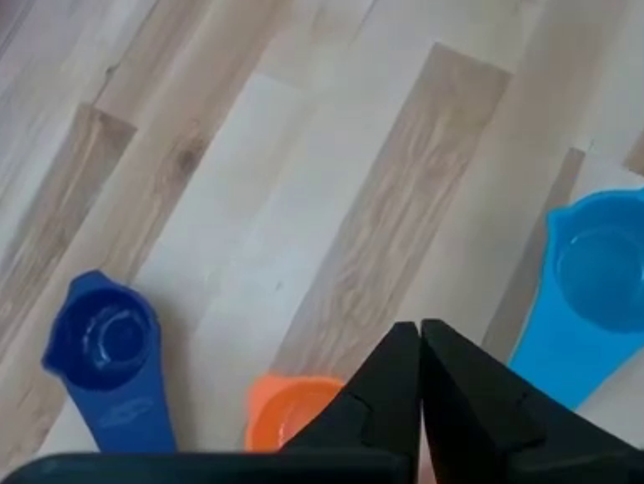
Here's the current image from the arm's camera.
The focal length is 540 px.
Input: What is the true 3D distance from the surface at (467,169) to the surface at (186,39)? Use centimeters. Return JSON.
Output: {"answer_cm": 18.2}
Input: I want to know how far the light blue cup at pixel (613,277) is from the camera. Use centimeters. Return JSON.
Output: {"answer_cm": 25.6}
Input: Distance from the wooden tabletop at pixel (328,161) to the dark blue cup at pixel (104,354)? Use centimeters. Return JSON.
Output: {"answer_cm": 15.5}
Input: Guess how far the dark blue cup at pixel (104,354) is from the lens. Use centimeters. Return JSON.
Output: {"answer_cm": 28.8}
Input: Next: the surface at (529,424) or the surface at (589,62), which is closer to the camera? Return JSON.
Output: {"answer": "surface at (529,424)"}
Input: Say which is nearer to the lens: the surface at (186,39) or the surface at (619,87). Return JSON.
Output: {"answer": "surface at (619,87)"}
